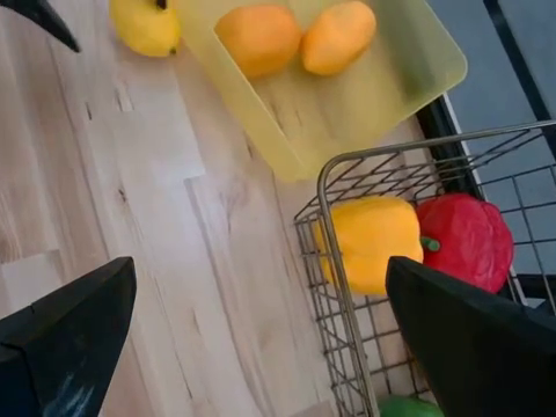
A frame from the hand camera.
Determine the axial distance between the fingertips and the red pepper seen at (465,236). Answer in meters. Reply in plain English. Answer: The gripper's remaining advance to be level with the red pepper seen at (465,236) is 0.168 m.
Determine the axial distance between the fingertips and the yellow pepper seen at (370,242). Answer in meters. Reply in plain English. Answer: The gripper's remaining advance to be level with the yellow pepper seen at (370,242) is 0.152 m.
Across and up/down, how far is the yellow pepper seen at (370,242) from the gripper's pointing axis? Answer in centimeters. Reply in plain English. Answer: In the gripper's frame, pointing the fingers straight at the yellow pepper seen at (370,242) calls for a shift of 9.2 cm right and 6.1 cm down.
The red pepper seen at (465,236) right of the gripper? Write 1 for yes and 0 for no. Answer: 1
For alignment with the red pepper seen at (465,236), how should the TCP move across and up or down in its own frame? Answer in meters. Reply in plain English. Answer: The sideways and vertical offset from the gripper's axis to the red pepper seen at (465,236) is 0.172 m right and 0.064 m down.
